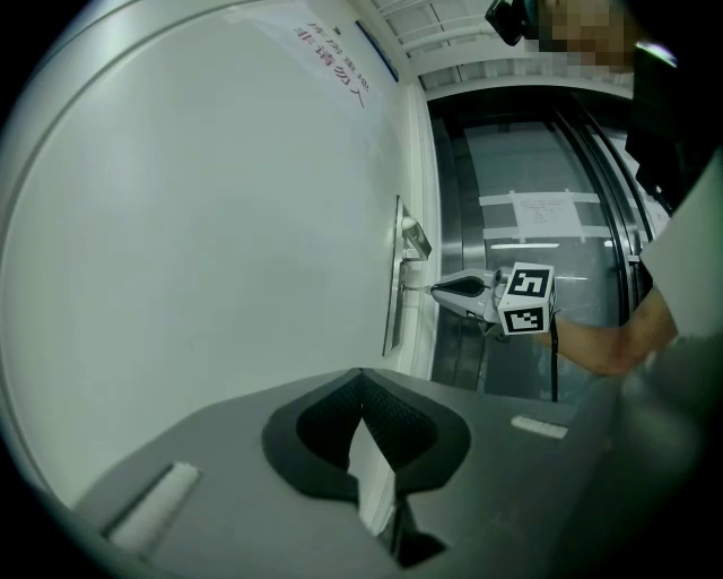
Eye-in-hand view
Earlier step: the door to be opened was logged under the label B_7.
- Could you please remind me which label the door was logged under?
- B_7
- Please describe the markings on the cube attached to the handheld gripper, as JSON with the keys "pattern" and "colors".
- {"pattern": "square fiducial markers", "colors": ["black", "white"]}
- The point at (328, 325) closer than 3 inches to the lens? Return a boolean.
- False
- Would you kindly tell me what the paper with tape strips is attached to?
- It is taped onto the dark-framed glass panel.
- Compare the point at (414, 252) with the point at (215, 382): which one is closer to the camera?
- The point at (215, 382)
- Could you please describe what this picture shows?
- A fisheye view from a gripper shows a white door with a metal handle, and a person beside it holding another gripper with a marker cube up to the door's lock area.
- What's the straight distance from the plate at pixel (393, 283) over to the point at (398, 369)?
- Around 7.7 inches
